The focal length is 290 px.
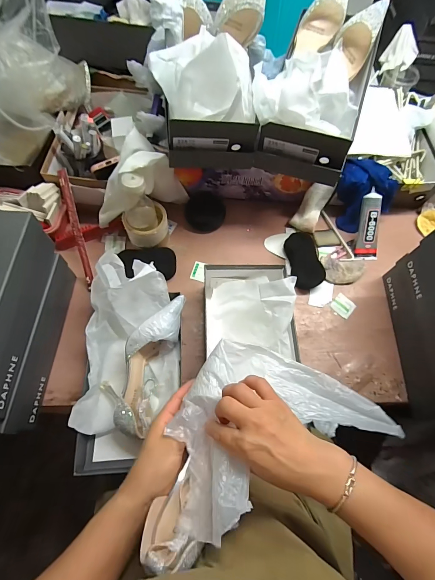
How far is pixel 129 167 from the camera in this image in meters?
0.502

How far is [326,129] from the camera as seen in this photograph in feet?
1.573

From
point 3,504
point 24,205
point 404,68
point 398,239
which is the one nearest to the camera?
point 24,205

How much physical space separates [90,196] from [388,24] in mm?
1052

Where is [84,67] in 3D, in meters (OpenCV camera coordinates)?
(-0.321, -0.534, 0.700)

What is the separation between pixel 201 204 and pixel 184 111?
0.223 metres

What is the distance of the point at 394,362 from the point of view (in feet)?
1.872

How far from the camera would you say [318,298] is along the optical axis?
0.624 m

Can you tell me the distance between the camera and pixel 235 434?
1.010 feet

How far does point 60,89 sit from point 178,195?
33.8 centimetres

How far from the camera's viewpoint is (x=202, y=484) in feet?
1.046

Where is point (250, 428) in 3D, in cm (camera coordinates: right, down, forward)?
(3.5, 14.3, 30.1)

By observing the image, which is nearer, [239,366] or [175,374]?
[239,366]

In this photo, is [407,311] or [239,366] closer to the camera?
[239,366]

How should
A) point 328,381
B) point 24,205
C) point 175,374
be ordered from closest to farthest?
point 328,381
point 175,374
point 24,205

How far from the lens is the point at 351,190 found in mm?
653

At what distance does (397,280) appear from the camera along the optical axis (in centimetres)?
58.5

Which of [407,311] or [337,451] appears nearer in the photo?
[337,451]

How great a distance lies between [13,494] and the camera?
1.172 meters

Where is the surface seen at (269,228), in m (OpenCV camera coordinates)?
(0.124, -0.147, 0.694)

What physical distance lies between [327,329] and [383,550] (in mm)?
376

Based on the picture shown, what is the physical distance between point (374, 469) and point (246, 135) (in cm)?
82.4

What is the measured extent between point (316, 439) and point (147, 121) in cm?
61.1
